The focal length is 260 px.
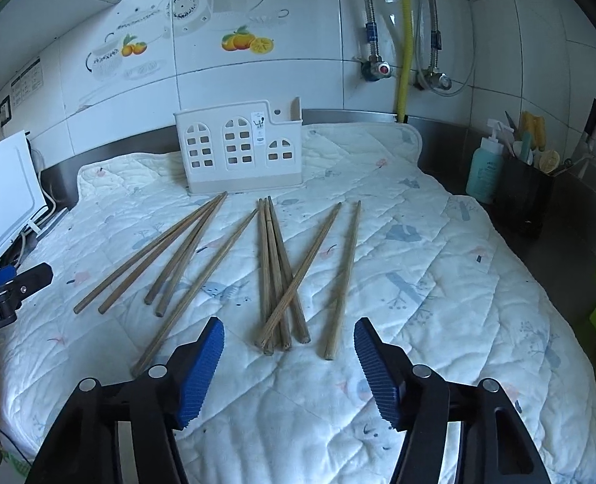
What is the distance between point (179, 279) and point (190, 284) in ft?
0.046

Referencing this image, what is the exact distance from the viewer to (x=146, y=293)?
0.689 feet

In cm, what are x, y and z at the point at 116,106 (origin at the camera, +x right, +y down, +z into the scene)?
(-39.8, -31.1, 40.4)

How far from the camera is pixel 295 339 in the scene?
0.567ft

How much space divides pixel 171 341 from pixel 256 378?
75 mm

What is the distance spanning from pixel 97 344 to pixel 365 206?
351 mm

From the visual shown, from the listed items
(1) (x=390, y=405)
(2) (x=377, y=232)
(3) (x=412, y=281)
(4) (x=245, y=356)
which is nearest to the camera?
(1) (x=390, y=405)

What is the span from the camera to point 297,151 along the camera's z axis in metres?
0.380

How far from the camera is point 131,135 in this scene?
0.449 metres

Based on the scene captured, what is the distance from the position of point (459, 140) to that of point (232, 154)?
503mm

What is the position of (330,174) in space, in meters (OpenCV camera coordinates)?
(0.058, -0.121, 0.449)

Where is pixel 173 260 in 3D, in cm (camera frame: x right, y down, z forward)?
(-13.1, 1.8, 24.6)

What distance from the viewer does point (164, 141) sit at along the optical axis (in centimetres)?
44.8

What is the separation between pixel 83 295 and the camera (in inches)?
7.94

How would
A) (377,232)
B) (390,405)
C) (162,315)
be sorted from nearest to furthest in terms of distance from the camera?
(390,405) < (162,315) < (377,232)

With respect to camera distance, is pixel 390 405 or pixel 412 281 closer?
pixel 390 405

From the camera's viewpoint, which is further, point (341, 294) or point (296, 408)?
point (341, 294)

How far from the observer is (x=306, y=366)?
15.4 centimetres

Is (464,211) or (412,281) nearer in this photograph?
(412,281)

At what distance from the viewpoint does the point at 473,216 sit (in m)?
0.305

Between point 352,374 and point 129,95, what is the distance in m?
0.623

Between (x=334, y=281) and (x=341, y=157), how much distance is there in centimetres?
33.5

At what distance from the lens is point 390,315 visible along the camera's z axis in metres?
0.185
